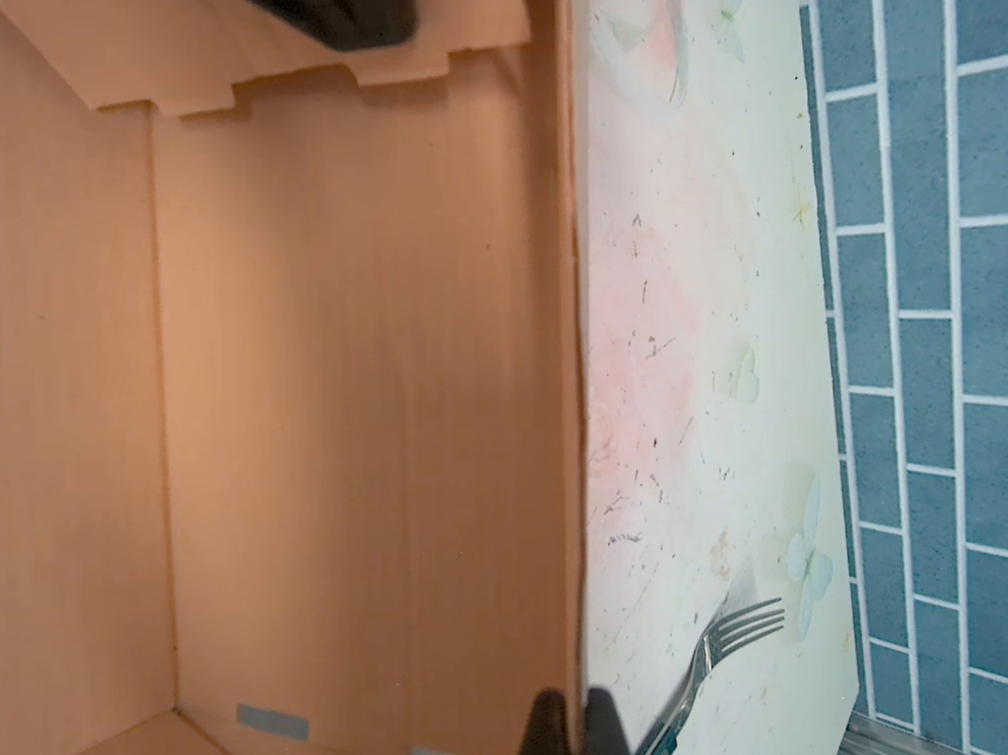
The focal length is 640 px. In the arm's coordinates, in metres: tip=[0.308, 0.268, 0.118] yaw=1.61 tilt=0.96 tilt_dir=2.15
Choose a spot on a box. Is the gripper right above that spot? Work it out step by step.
Box: at (111, 404)
Where the gripper would land: (349, 622)
Gap right in the image: about -0.026 m
Gap up in the image: about 0.040 m
Image right, in the arm's axes = (cos(yaw), sin(yaw)) = (cos(1.61), sin(1.61)) = (-0.039, 0.999)
Image up, in the arm's axes = (-sin(yaw), cos(yaw)) = (-0.999, -0.039)
Move = gap right * image right + gap up * image up = -0.026 * (-0.039, 0.999) + 0.040 * (-0.999, -0.039) = (-0.039, -0.028) m
Target = tip + move = (0.308, 0.268) + (-0.039, -0.028) = (0.269, 0.240) m
Distance to move = sqrt((-0.039)^2 + (-0.028)^2) = 0.048 m
Lined up (within 0.02 m)? 0.048 >= 0.02, so no
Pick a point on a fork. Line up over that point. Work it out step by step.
Fork: at (735, 628)
Where the gripper would land: (349, 622)
Gap right in the image: about 0.285 m
Gap up in the image: about -0.109 m
Image right, in the arm's axes = (cos(yaw), sin(yaw)) = (cos(1.61), sin(1.61)) = (-0.039, 0.999)
Image up, in the arm's axes = (-sin(yaw), cos(yaw)) = (-0.999, -0.039)
Move = gap right * image right + gap up * image up = 0.285 * (-0.039, 0.999) + (-0.109) * (-0.999, -0.039) = (0.098, 0.289) m
Target = tip + move = (0.308, 0.268) + (0.098, 0.289) = (0.406, 0.557) m
Distance to move = sqrt(0.098^2 + 0.289^2) = 0.305 m
Lined up to begin with (within 0.02 m)? 0.305 >= 0.02, so no
